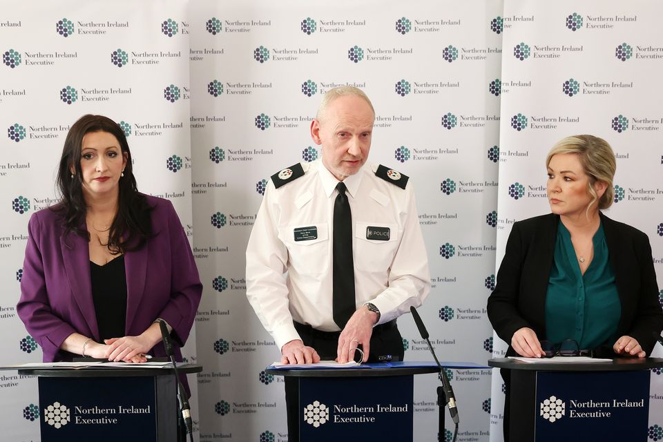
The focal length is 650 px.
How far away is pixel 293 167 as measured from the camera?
2816 mm

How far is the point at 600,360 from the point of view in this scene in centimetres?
221

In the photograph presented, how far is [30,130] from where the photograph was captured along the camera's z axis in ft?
11.1

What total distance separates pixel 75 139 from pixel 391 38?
1.77 meters

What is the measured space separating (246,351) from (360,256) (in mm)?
1307

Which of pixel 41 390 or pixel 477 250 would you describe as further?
pixel 477 250

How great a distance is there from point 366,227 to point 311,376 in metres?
0.88

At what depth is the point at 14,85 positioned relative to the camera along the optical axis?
133 inches

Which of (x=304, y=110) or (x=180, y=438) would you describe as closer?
(x=180, y=438)

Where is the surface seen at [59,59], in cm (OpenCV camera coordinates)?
(-143, -85, 338)

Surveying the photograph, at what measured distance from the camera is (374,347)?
8.63ft

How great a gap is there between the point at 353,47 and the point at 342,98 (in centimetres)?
108

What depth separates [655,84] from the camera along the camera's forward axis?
3.47 meters

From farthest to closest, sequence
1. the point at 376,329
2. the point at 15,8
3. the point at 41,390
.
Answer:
1. the point at 15,8
2. the point at 376,329
3. the point at 41,390

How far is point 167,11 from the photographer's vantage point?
3379mm

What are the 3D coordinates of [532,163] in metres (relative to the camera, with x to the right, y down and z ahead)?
(1.09, -0.31, 3.48)

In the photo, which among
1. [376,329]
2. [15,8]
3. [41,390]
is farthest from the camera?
[15,8]

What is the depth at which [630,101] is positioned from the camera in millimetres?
3479

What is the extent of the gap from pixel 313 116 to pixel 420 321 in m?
1.76

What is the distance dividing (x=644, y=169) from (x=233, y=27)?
2.37m

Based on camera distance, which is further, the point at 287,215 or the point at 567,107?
the point at 567,107

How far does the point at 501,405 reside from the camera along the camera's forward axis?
350cm

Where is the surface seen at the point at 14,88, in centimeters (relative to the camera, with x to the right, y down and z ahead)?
(-166, -70, 338)
